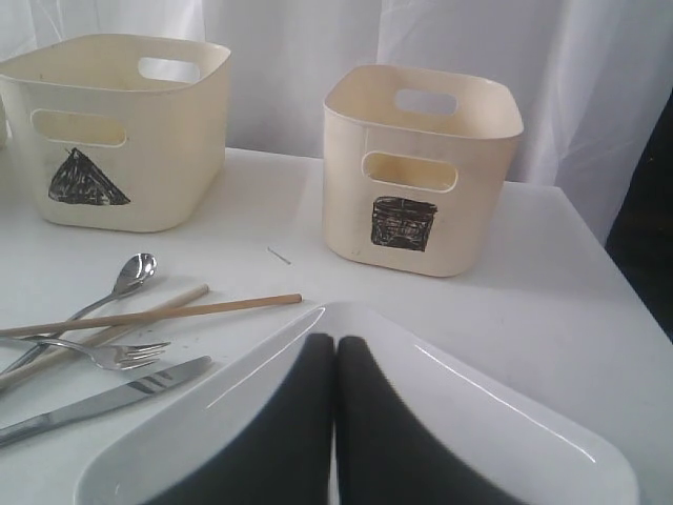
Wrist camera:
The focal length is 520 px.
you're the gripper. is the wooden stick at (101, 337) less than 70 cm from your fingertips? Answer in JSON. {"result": true}
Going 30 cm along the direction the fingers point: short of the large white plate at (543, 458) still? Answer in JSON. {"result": false}
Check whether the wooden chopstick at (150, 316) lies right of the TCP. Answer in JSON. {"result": false}
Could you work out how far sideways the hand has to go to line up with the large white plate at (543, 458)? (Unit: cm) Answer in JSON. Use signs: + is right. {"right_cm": 12.6}
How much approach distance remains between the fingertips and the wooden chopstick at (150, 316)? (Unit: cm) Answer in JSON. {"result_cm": 25.4}
